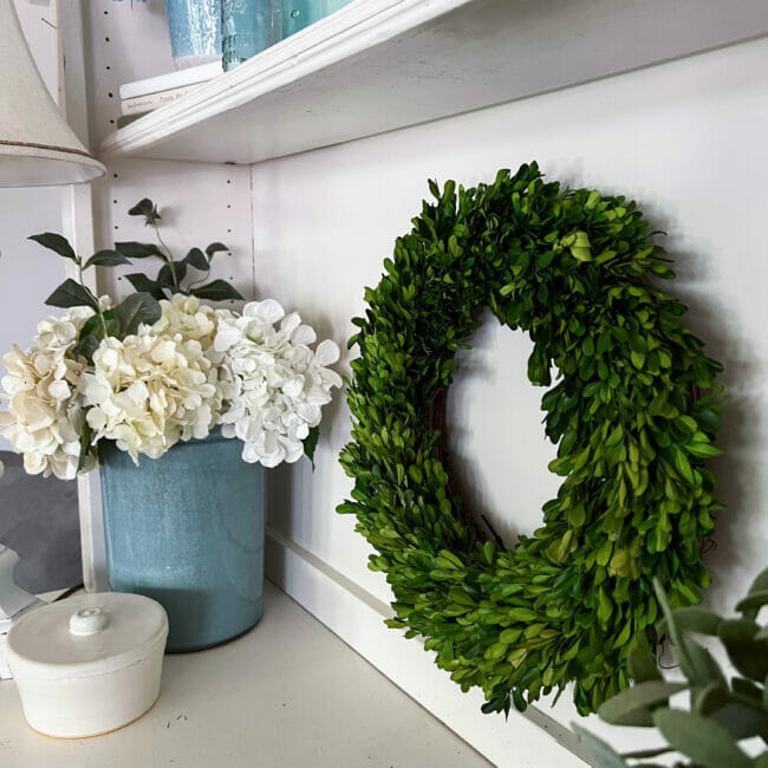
The direct distance between the green leaf sprig at (141, 282) and the white hydrangea flower at (272, 381) works out to 0.236 meters.
The direct distance between the white ceramic lid at (86, 636) and the glazed blue vase at (187, 537) works out to 0.147 meters.
The direct distance between the boxwood wreath at (588, 414) and the white ceramic lidded jar at (89, 663) works out to 0.513 meters.
The direct distance between the spot at (443, 537) and the spot at (557, 227) works out to 0.280 meters.
